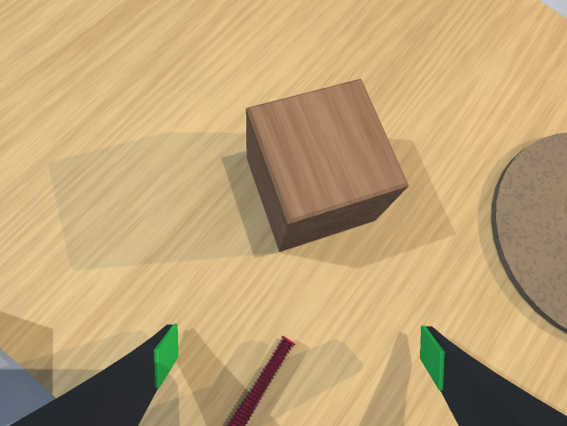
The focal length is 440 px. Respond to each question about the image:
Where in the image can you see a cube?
[321, 162]

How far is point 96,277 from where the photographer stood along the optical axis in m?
0.166

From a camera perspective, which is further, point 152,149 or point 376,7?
point 376,7

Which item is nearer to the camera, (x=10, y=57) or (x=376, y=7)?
(x=10, y=57)

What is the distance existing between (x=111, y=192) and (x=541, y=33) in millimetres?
219

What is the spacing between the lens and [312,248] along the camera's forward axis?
6.90 inches

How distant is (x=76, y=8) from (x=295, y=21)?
3.90 inches

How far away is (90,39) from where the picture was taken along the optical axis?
196 millimetres

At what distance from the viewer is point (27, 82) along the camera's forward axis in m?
0.188

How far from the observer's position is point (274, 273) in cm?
17.1

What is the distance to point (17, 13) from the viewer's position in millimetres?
197

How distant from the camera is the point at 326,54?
0.203 meters

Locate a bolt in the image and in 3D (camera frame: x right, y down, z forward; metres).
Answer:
(261, 384), at (-0.007, 0.059, 0.150)

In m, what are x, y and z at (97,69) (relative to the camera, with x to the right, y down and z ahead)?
(-0.080, -0.062, 0.192)

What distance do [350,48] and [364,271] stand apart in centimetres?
10.5

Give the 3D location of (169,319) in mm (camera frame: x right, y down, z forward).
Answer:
(-42, 39, 163)

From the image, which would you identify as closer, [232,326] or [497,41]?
[232,326]

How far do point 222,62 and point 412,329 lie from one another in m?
0.140

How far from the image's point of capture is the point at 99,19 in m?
0.200
